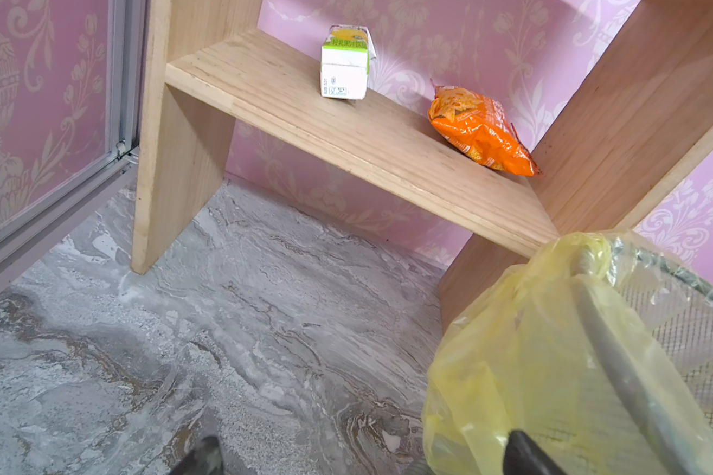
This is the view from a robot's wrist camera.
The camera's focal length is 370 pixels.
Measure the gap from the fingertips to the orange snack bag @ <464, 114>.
359 mm
